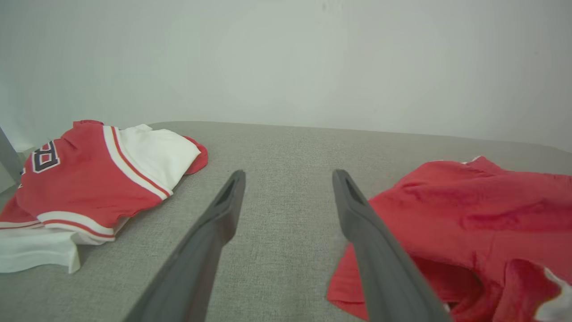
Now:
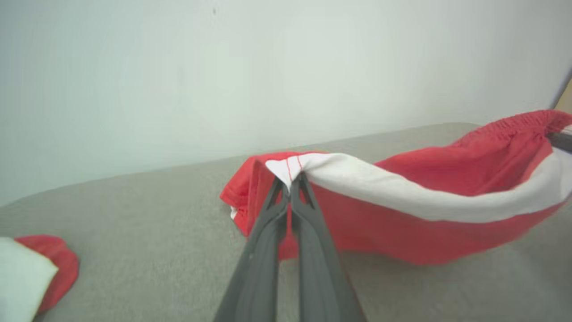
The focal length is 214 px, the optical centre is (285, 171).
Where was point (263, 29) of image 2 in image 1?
[360, 23]
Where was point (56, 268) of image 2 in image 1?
[199, 152]
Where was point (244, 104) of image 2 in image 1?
[328, 87]
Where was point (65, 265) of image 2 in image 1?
[203, 153]
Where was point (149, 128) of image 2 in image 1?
[249, 95]
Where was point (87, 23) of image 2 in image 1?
[227, 7]
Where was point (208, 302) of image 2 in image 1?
[290, 195]
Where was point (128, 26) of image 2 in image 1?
[255, 12]
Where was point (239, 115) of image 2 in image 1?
[322, 97]
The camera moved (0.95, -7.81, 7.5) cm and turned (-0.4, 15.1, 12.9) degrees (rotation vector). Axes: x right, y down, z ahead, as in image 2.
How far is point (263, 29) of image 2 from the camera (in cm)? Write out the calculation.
Match in image 1: (360, 23)
Lens distortion: small
With the camera's turn undone = (360, 23) rotated by (0.4, -15.1, -12.9) degrees = (268, 20)
Parallax in y = 20 - 29 = -9 px, too small to triangulate
Depth: about 46.3 cm
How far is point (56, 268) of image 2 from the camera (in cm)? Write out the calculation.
Match in image 1: (199, 152)
Lens distortion: too large to triangulate
Depth: about 18.1 cm
